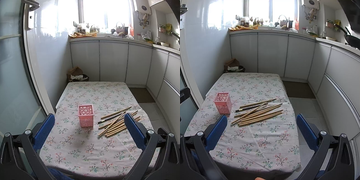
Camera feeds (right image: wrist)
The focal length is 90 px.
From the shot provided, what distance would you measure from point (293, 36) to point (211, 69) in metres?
1.056

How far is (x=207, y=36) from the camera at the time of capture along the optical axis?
51.4 cm

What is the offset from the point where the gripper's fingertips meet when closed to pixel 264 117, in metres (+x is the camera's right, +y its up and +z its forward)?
(-0.016, -0.106, 0.301)

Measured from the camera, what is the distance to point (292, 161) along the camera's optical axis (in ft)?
0.806

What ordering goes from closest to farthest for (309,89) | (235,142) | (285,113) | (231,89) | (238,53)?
(235,142), (285,113), (231,89), (238,53), (309,89)

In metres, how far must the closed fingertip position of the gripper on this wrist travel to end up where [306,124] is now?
0.068

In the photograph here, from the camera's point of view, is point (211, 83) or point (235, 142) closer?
point (235, 142)

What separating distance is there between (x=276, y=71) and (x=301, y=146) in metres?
1.021

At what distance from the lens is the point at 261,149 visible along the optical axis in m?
0.290

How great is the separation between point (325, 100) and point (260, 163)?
85.6 centimetres

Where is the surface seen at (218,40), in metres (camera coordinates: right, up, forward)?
(-0.559, 0.558, 0.712)

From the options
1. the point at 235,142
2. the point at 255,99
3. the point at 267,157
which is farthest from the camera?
the point at 255,99

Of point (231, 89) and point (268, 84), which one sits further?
point (268, 84)

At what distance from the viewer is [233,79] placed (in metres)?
0.715

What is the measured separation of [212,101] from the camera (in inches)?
18.80

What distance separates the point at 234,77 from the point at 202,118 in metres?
0.499

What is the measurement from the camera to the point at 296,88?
1235mm

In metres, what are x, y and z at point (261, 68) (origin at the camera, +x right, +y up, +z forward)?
(-0.128, 0.320, 1.220)

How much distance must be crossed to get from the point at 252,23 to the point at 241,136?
177.6 centimetres

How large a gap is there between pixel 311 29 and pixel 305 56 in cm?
63.6

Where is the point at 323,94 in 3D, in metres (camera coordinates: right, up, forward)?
(0.613, -0.044, 0.838)

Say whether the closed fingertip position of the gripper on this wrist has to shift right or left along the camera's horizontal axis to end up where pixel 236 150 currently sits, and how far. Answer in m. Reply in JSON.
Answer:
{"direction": "left", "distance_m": 0.124}

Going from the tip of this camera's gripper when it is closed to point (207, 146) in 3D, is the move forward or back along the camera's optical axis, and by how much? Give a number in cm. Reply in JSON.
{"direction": "back", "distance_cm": 8.0}

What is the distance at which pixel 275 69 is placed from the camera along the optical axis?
1.228 metres

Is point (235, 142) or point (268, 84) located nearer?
point (235, 142)

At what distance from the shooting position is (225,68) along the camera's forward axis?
0.959 m

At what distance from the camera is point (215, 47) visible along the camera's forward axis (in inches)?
27.21
